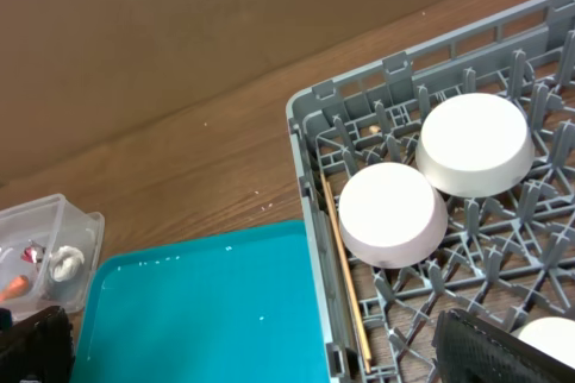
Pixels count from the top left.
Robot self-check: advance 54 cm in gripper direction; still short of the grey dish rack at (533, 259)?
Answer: no
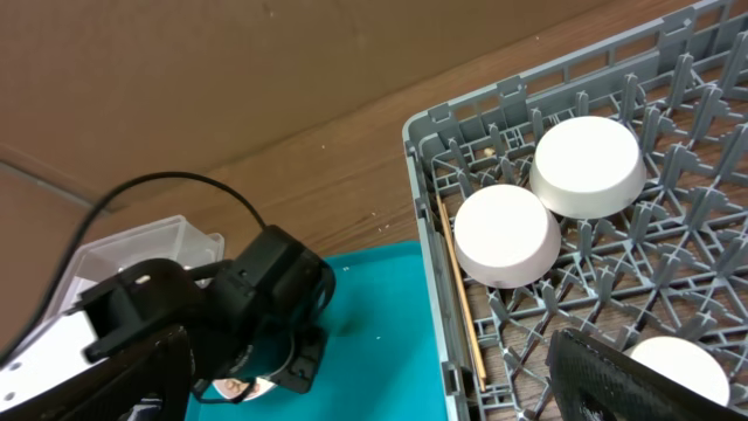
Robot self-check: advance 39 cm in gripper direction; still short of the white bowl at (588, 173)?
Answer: no
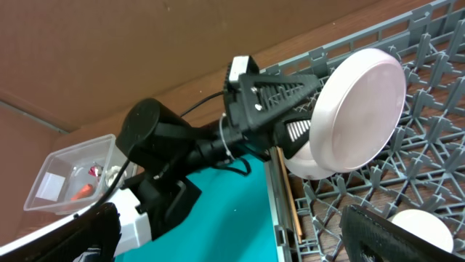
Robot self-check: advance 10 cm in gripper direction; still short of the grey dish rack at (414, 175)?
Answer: yes
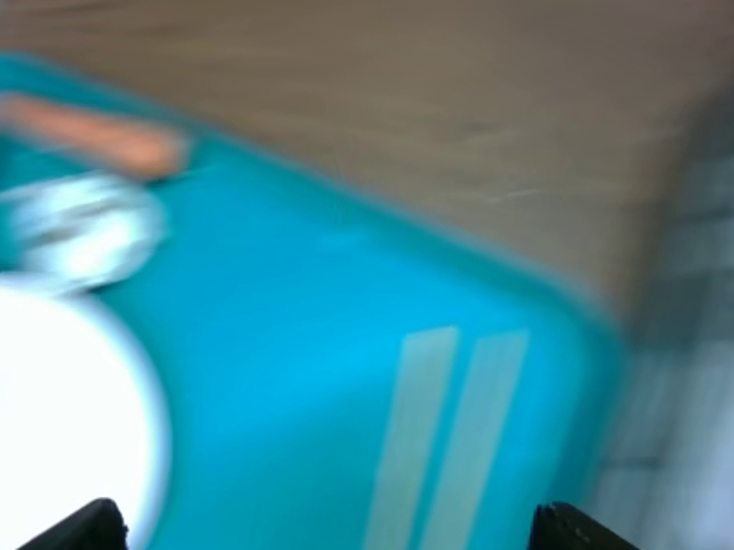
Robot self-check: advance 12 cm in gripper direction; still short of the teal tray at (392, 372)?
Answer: yes
